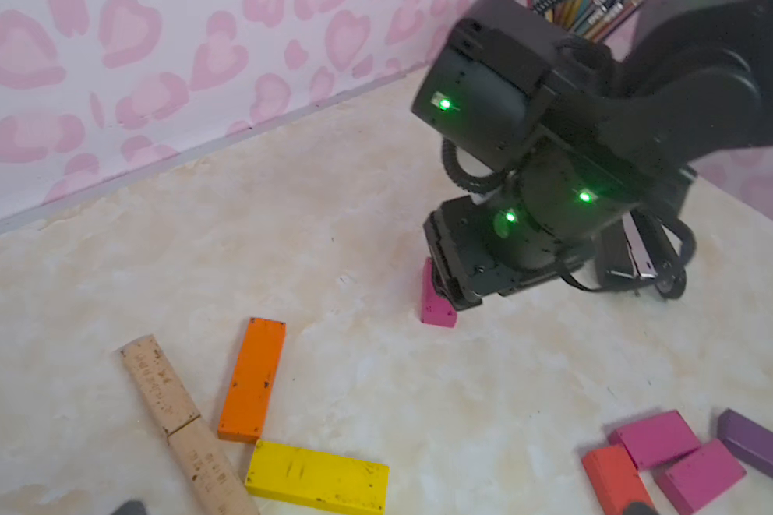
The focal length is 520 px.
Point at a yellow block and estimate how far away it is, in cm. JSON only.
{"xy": [308, 478], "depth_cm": 33.8}
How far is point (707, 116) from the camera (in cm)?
18.9
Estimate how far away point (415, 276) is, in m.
0.48
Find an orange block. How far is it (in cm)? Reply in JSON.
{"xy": [240, 426], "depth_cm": 35.6}
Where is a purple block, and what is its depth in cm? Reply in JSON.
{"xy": [760, 446], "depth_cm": 39.6}
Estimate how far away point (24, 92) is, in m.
0.45
